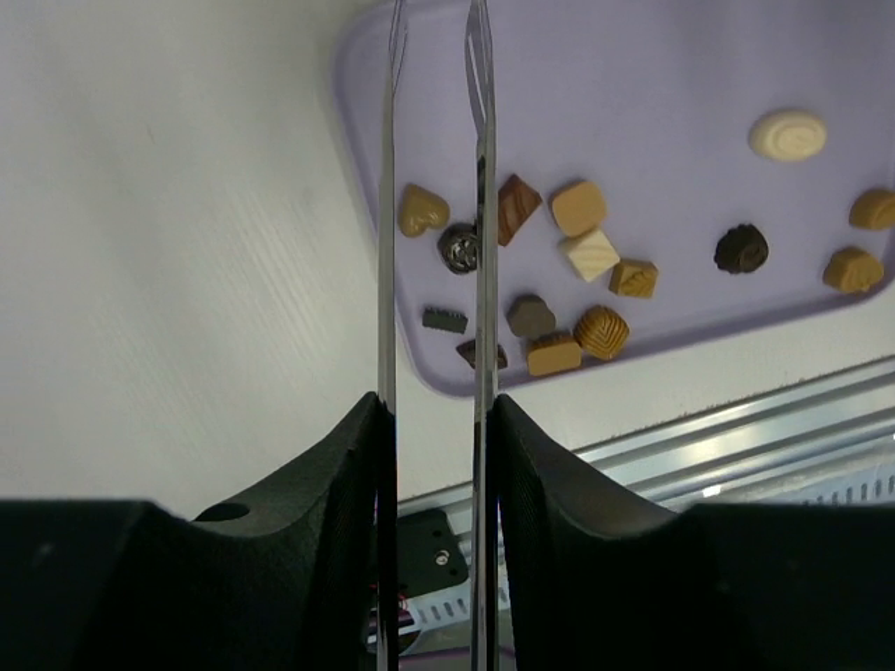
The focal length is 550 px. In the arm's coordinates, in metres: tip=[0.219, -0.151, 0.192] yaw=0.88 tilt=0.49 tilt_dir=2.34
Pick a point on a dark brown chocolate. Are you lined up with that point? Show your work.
Dark brown chocolate: at (741, 252)
Where the gripper would land: (421, 251)
Gap right in the image: about 0.183 m
Gap up in the image: about 0.002 m
Image right, in the arm's axes = (cos(yaw), sin(yaw)) = (cos(0.88), sin(0.88)) = (0.637, 0.771)
Image up, in the arm's axes = (-sin(yaw), cos(yaw)) = (-0.771, 0.637)
Move = gap right * image right + gap up * image up = 0.183 * (0.637, 0.771) + 0.002 * (-0.771, 0.637) = (0.115, 0.142) m
Target = tip + move = (0.219, -0.151) + (0.115, 0.142) = (0.334, -0.009) m
Distance to move = sqrt(0.115^2 + 0.142^2) = 0.183 m
Lined up (within 0.02 m)? 0.183 >= 0.02, so no
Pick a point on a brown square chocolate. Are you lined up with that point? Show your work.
Brown square chocolate: at (518, 199)
Where the gripper would land: (421, 251)
Gap right in the image: about 0.052 m
Gap up in the image: about 0.031 m
Image right, in the arm's axes = (cos(yaw), sin(yaw)) = (cos(0.88), sin(0.88)) = (0.637, 0.771)
Image up, in the arm's axes = (-sin(yaw), cos(yaw)) = (-0.771, 0.637)
Move = gap right * image right + gap up * image up = 0.052 * (0.637, 0.771) + 0.031 * (-0.771, 0.637) = (0.009, 0.060) m
Target = tip + move = (0.219, -0.151) + (0.009, 0.060) = (0.228, -0.091) m
Distance to move = sqrt(0.009^2 + 0.060^2) = 0.061 m
Lined up (within 0.02 m)? 0.061 >= 0.02, so no
